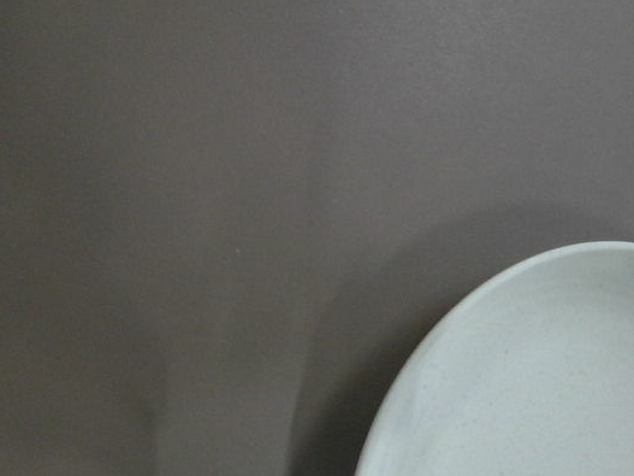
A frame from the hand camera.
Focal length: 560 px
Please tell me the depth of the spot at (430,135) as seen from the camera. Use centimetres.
20.5 cm
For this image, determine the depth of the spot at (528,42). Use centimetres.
21.8 cm
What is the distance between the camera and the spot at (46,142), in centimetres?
17.3 cm
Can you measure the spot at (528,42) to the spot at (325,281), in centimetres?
12.5 cm
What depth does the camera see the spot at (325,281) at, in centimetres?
19.2 cm
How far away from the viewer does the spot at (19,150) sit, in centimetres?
17.1 cm
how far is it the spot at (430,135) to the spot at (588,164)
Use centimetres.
7.1 cm
